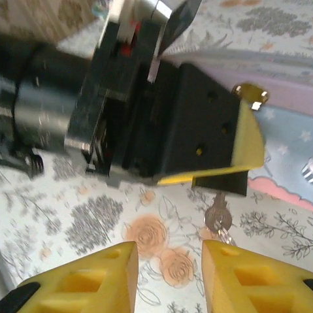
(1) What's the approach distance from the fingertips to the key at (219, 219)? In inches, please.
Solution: About 4.4 inches, forward only.
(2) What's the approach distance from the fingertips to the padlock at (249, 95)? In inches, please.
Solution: About 3.4 inches, forward only.
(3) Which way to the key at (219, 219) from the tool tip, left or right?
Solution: The answer is right.
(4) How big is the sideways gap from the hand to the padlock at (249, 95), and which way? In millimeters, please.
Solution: Around 50 millimeters right.
